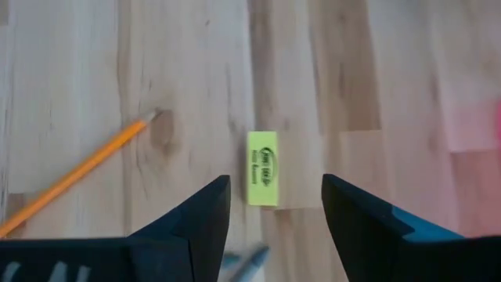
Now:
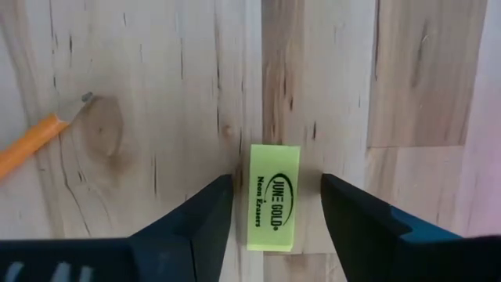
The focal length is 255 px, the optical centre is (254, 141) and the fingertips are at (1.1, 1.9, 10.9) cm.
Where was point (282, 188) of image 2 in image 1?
[268, 157]
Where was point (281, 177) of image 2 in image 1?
[266, 149]
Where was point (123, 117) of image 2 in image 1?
[174, 121]
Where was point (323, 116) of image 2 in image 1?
[291, 114]
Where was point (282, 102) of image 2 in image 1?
[266, 108]
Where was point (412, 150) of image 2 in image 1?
[348, 133]
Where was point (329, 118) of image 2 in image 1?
[295, 116]
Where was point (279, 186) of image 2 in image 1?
[265, 155]
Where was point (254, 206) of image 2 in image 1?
[251, 169]
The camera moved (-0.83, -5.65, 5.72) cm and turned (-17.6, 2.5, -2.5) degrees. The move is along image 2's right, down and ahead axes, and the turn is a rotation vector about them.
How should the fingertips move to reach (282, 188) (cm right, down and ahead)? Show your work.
Match in image 1: (268, 157)
Lens distortion: small
With the camera's turn undone = (268, 157) rotated by (17.6, -2.5, 2.5) degrees = (258, 78)
Disparity in y = 78 - 188 = -110 px
Pixels from centre = 78 - 141 = -63 px
Depth = (focal length * move down - pixels from centre * move ahead) / disparity = (255 * (-5.65) - (-63) * 5.72) / (-110) = (-1440.75 - (-360.36)) / (-110) = -1080.39 / (-110) = 9.8 cm
Right of the camera = (x - centre x) * depth / focal length = (282 - 254) * 9.8 / 255 = 1.1 cm
Down from the camera = (y - centre y) * depth / focal length = (188 - 141) * 9.8 / 255 = 1.8 cm
From the fingertips = (right, down, depth) - fingertips = (1.1, 1.8, 9.8) - (1.1, 1.9, 10.9) = (0.0, -0.1, -1.1) cm
If I closed now, would that point be between the fingertips? yes
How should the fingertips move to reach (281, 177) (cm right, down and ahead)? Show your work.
Match in image 1: (266, 149)
Lens distortion: small
With the camera's turn undone = (266, 149) rotated by (17.6, -2.5, 2.5) degrees = (256, 69)
Disparity in y = 69 - 177 = -108 px
Pixels from centre = 69 - 141 = -72 px
Depth = (focal length * move down - pixels from centre * move ahead) / disparity = (255 * (-5.65) - (-72) * 5.72) / (-108) = (-1440.75 - (-411.84)) / (-108) = -1028.91 / (-108) = 9.5 cm
Right of the camera = (x - centre x) * depth / focal length = (281 - 254) * 9.5 / 255 = 1.0 cm
Down from the camera = (y - centre y) * depth / focal length = (177 - 141) * 9.5 / 255 = 1.3 cm
From the fingertips = (right, down, depth) - fingertips = (1.0, 1.3, 9.5) - (1.1, 1.9, 10.9) = (-0.1, -0.6, -1.4) cm
If I closed now, would that point be between the fingertips? yes
